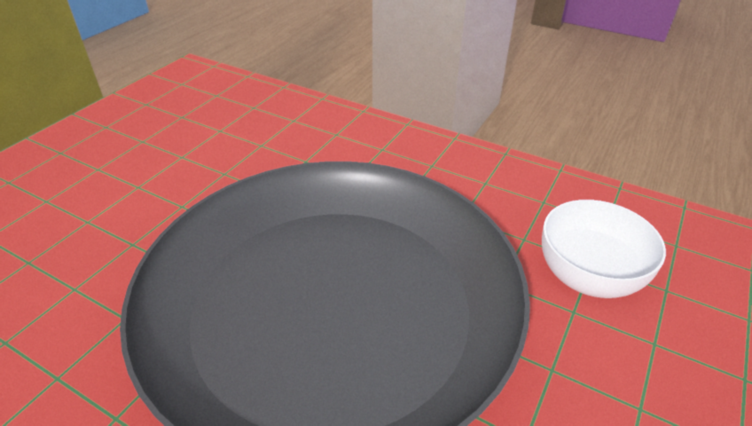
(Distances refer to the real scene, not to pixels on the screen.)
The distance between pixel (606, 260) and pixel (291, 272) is 7.5 inches.
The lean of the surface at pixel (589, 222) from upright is 23°.
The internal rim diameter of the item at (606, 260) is 2.6 inches.
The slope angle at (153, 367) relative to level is 42°.
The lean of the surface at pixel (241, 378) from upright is 90°.
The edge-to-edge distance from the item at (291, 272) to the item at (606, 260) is 0.9 inches.
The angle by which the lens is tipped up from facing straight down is 49°.
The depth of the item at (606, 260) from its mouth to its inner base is 0.8 inches.
